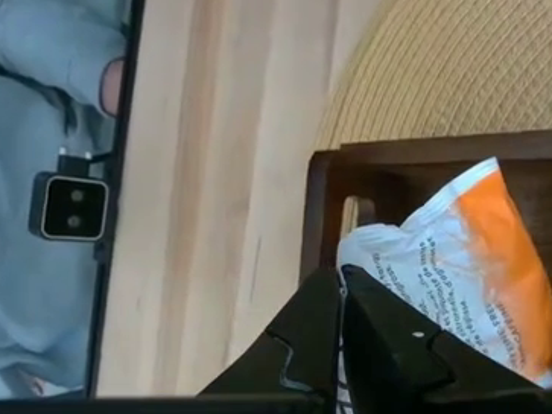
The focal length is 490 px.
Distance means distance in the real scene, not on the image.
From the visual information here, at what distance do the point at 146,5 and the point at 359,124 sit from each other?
226 millimetres

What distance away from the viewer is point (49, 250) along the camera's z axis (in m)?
0.659

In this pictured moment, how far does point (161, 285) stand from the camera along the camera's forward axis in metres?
0.330

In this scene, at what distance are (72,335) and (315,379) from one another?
0.692 m

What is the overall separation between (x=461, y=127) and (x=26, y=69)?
23.75 inches

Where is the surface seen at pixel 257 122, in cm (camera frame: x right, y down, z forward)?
(-1.0, -4.7, 28.0)

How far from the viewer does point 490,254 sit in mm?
138

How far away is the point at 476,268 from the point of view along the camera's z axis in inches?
5.36

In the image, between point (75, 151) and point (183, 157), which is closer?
point (183, 157)

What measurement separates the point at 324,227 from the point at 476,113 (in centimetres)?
8.4

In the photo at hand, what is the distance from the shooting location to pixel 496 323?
136 millimetres

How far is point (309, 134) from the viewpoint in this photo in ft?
0.831

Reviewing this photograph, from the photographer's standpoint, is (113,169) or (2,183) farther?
(2,183)

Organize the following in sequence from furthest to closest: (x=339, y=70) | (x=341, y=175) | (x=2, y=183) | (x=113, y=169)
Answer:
(x=2, y=183), (x=113, y=169), (x=339, y=70), (x=341, y=175)

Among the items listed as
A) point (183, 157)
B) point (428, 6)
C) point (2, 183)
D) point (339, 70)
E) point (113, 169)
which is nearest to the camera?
point (428, 6)

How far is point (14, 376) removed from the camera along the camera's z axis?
69.5 centimetres

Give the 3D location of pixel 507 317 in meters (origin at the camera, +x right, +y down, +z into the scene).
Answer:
(0.066, 0.031, 0.137)

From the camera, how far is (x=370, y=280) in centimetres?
9.7

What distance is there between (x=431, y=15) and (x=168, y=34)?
0.204 m

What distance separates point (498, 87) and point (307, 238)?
9.8cm

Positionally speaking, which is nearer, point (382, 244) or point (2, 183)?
point (382, 244)

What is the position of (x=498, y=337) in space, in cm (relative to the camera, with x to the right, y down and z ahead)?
(6.2, 3.6, 13.5)

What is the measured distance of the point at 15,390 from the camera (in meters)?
0.691
